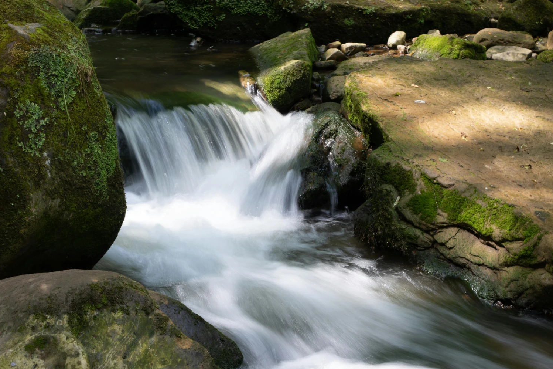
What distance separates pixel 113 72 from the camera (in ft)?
22.7

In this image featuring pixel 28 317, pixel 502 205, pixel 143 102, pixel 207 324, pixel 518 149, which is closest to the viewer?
pixel 28 317

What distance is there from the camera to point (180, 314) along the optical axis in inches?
121

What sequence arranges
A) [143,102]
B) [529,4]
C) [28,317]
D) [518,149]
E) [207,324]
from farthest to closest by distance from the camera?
[529,4] > [143,102] > [518,149] > [207,324] > [28,317]

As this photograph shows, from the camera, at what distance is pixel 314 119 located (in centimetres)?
603

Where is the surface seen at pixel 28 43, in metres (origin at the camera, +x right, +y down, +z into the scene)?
(-1.29, -0.73, 3.21)

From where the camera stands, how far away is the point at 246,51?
26.1 feet

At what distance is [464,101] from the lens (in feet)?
18.4

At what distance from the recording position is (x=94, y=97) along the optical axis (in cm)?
349

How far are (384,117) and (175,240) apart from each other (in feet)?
6.50

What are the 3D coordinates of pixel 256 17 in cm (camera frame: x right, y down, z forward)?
(-27, -220, 825)

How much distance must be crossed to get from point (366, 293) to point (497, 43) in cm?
434

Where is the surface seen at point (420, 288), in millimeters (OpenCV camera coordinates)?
(976, 697, 4386)

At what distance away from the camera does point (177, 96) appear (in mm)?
6430

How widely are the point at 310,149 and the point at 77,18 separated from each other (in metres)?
5.33

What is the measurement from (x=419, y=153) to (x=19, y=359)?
3221mm

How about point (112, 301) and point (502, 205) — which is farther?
point (502, 205)

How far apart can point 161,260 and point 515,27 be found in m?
5.91

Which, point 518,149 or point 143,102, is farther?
point 143,102

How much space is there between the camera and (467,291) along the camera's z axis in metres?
4.30

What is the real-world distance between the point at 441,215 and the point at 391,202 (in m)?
0.40

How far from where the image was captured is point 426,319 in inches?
163

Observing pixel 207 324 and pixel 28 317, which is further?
pixel 207 324
